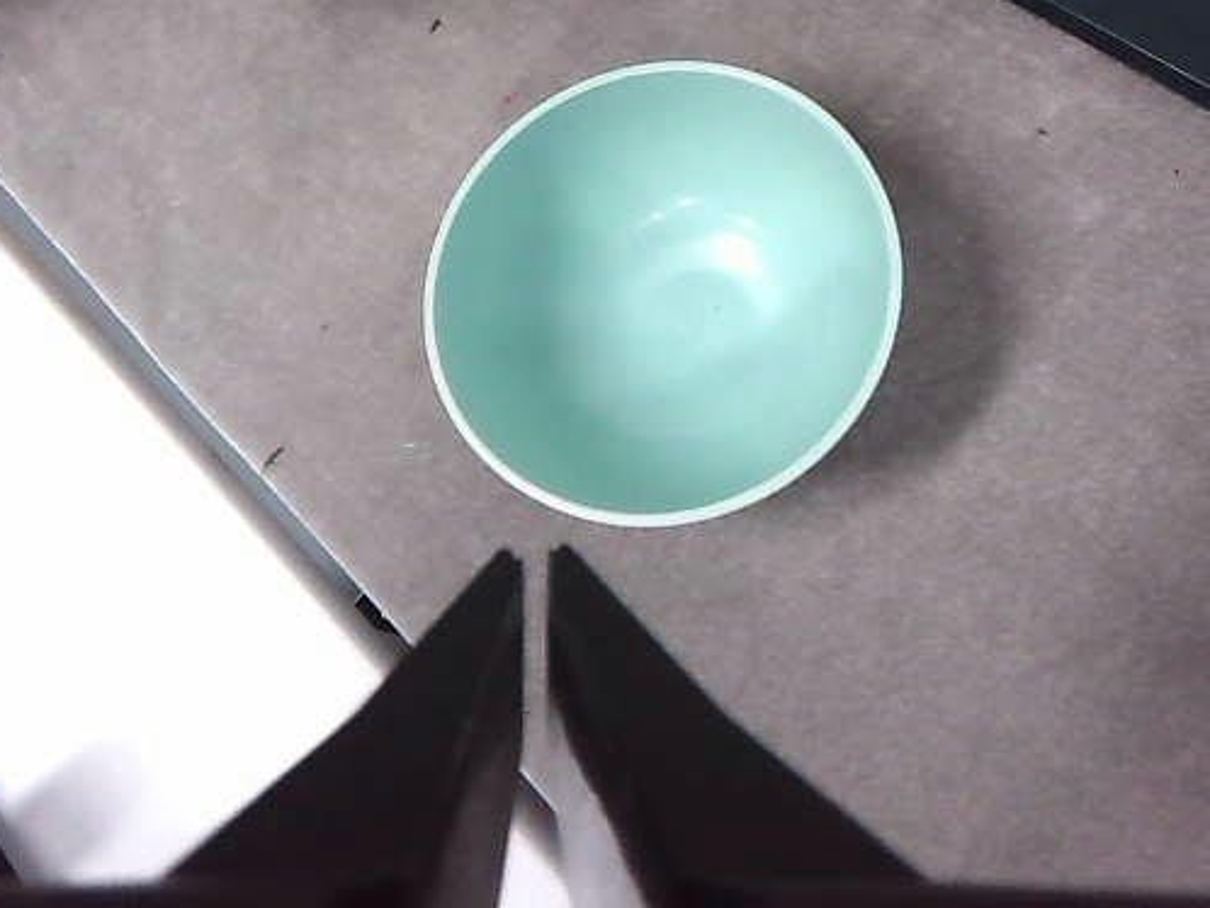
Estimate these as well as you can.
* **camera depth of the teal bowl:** 32.3 cm
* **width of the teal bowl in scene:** 11.8 cm
